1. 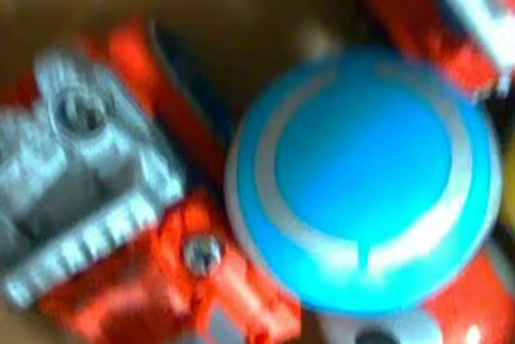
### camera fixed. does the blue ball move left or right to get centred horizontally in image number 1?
left

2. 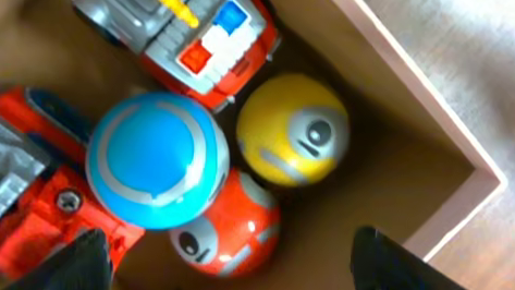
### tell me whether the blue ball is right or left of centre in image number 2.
left

